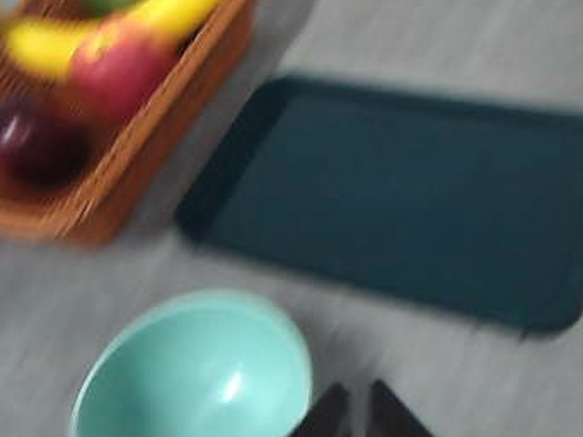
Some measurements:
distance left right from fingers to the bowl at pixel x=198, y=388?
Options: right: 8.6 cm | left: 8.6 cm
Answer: left: 8.6 cm
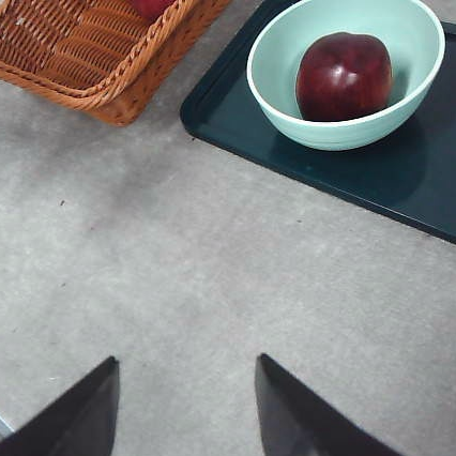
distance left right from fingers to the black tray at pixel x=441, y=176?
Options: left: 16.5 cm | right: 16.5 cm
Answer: right: 16.5 cm
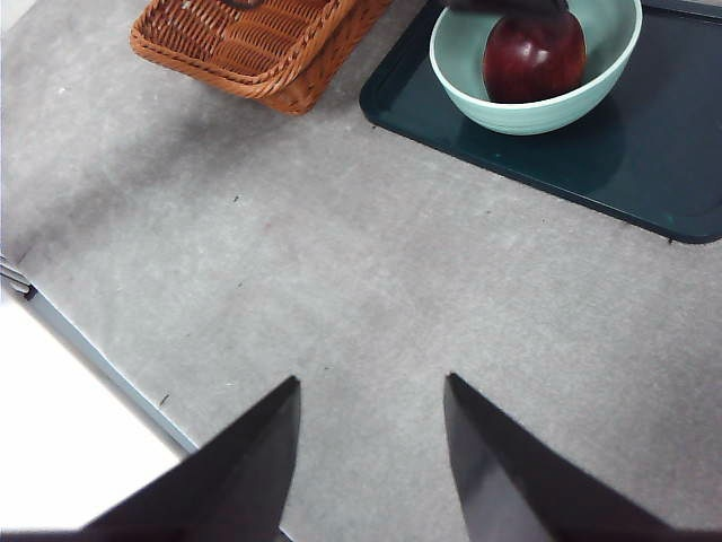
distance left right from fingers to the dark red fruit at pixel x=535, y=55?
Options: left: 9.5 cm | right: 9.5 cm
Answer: right: 9.5 cm
